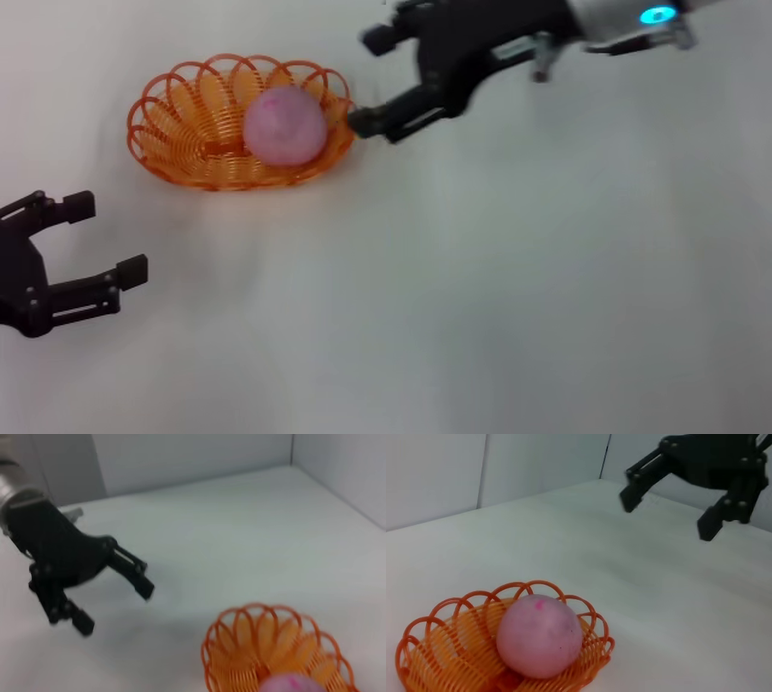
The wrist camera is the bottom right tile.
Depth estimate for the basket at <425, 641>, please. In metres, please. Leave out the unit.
0.301
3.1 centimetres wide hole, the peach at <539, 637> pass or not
No.
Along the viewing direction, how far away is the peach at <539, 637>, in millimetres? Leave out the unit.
304
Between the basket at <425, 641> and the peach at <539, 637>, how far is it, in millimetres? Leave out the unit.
78
